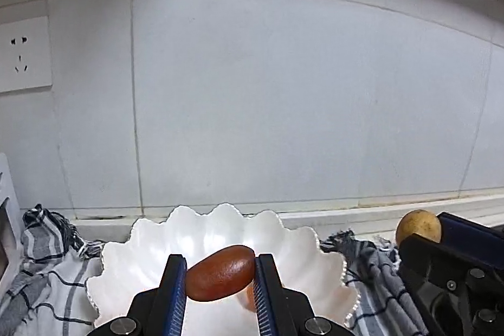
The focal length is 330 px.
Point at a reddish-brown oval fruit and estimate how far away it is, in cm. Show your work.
Location: (222, 280)
Edges: (213, 253), (227, 296)
Size in the image = √((227 - 213)² + (296 - 253)²) = 45 px
Physical size ≈ 1.7 cm
Distance = focal length × physical size / size in the image = 330 × 1.7 / 45 = 12.5 cm
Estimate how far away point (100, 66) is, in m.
0.376
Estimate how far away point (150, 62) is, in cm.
38.3
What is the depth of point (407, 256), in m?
0.144
